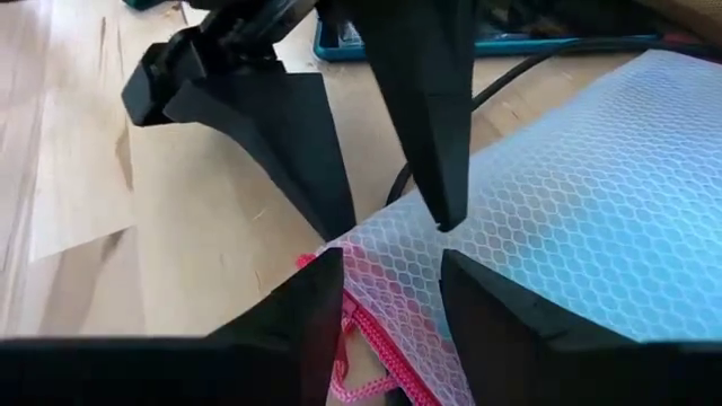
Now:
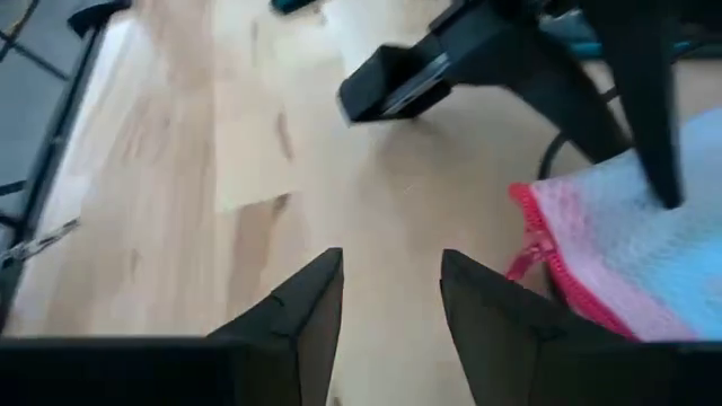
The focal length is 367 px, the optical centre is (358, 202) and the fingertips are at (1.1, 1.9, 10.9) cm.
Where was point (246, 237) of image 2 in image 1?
[66, 288]
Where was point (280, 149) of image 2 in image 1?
[120, 180]
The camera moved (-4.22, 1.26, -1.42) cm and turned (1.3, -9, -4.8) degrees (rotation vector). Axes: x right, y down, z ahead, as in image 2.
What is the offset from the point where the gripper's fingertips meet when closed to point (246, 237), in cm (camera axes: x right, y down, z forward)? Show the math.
Match in image 1: (66, 288)
Lens distortion: small
Corrected for the turn = (66, 288) rotated by (-1.3, 9, 4.8) degrees = (144, 267)
Shift in x = 144 - 246 = -102 px
Pixels from centre = 144 - 358 = -214 px
Depth = (focal length * move right - pixels from centre * move ahead) / shift = (367 * (-4.22) - (-214) * (-1.42)) / (-102) = (-1548.74 - 303.88) / (-102) = -1852.62 / (-102) = 18.2 cm
Right of the camera = (x - centre x) * depth / focal length = (246 - 358) * 18.2 / 367 = -5.6 cm
Down from the camera = (y - centre y) * depth / focal length = (237 - 202) * 18.2 / 367 = 1.7 cm
From the fingertips = (right, down, depth) - fingertips = (-5.6, 1.7, 18.2) - (1.1, 1.9, 10.9) = (-6.7, -0.2, 7.3) cm
Would the fingertips close on that exact spot? no
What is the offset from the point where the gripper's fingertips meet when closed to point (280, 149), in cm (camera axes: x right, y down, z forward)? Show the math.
Match in image 1: (120, 180)
Lens distortion: small
Corrected for the turn = (120, 180) rotated by (-1.3, 9, 4.8) degrees = (197, 174)
Shift in x = 197 - 280 = -83 px
Pixels from centre = 197 - 358 = -161 px
Depth = (focal length * move right - pixels from centre * move ahead) / shift = (367 * (-4.22) - (-161) * (-1.42)) / (-83) = (-1548.74 - 228.62) / (-83) = -1777.36 / (-83) = 21.4 cm
Right of the camera = (x - centre x) * depth / focal length = (280 - 358) * 21.4 / 367 = -4.5 cm
Down from the camera = (y - centre y) * depth / focal length = (149 - 202) * 21.4 / 367 = -3.1 cm
From the fingertips = (right, down, depth) - fingertips = (-4.5, -3.1, 21.4) - (1.1, 1.9, 10.9) = (-5.6, -5.0, 10.5) cm
Would the fingertips close on that exact spot? no
